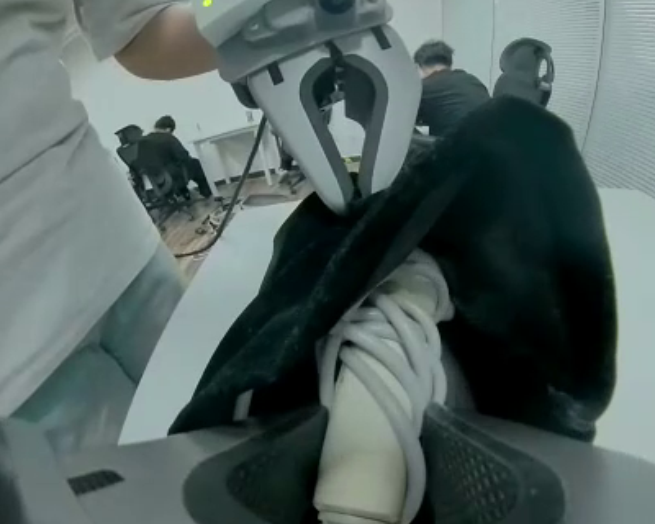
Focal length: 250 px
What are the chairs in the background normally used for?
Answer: Sitting on
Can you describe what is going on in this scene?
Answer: A gripper at the bottom holds a pale object with a cord wound around it, partly inside a dark cloth bag, while another gripper above grasps the bag's edge. A person in a light shirt stands close by on the left. Behind them, two people in dark clothes sit in a bright room.
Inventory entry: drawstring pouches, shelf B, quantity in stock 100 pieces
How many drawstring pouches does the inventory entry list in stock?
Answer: The entry lists 100 pieces in stock.
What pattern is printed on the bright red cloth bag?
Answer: The bag is black, not red, with no visible print.
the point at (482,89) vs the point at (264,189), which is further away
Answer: point at (264,189)
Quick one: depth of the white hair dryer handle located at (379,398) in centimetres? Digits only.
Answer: 8.0
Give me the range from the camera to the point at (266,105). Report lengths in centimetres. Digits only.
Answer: 13.0
